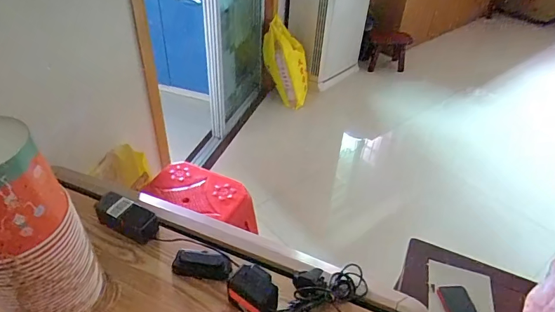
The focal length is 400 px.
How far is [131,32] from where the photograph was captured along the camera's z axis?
1.369m

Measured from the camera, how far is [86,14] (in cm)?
131.4

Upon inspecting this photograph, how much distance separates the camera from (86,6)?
1.297 m

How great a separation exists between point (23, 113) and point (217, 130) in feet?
3.557

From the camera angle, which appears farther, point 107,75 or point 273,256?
point 107,75

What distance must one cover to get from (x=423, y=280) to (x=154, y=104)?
118.2 centimetres

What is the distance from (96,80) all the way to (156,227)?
36.92 inches

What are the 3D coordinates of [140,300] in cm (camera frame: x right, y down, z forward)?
(-24.2, 25.6, 68.6)

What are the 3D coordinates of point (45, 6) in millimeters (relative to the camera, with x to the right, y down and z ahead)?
(-770, -496, 1287)

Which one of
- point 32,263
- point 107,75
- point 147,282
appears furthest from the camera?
point 107,75

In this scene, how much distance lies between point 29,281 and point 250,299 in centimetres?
32.9

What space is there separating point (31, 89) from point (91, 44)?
11.67 inches

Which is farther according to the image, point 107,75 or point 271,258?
point 107,75

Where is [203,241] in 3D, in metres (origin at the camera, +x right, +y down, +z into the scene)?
(-0.151, 0.174, 0.799)

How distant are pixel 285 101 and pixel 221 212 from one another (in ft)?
5.162

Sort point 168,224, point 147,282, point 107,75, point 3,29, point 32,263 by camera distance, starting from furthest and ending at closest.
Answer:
point 107,75, point 3,29, point 168,224, point 147,282, point 32,263

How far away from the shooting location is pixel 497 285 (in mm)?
1152

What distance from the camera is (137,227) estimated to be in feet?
2.607

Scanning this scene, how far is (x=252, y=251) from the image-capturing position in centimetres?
78.4

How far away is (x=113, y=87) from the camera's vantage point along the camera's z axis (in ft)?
5.022

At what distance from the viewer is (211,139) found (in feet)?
7.794

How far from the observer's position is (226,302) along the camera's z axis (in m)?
0.694

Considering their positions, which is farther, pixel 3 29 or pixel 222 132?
pixel 222 132
